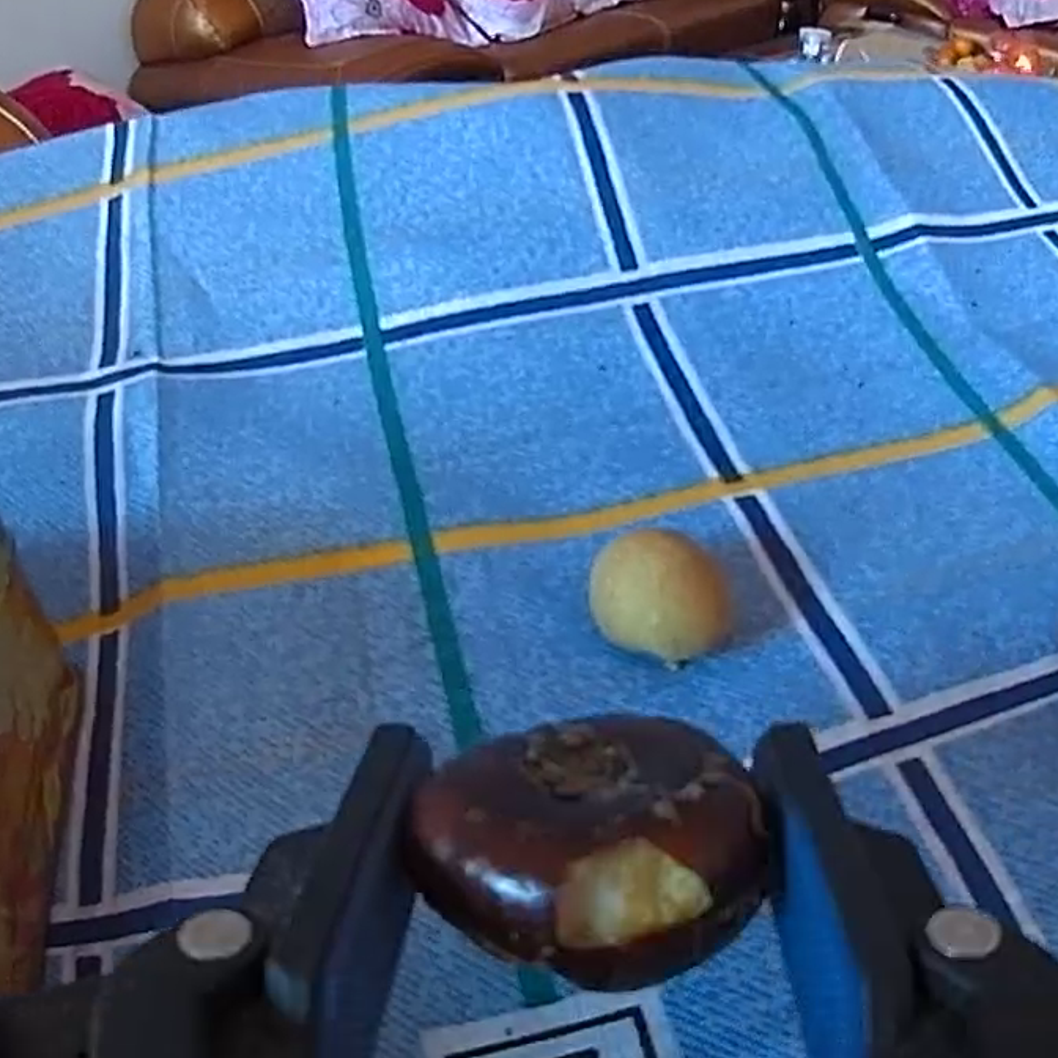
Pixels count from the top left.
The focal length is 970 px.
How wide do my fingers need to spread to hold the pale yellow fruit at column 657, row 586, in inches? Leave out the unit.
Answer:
1.1
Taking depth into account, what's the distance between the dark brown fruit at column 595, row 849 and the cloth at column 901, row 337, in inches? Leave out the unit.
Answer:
8.8
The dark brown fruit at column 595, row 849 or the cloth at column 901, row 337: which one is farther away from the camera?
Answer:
cloth
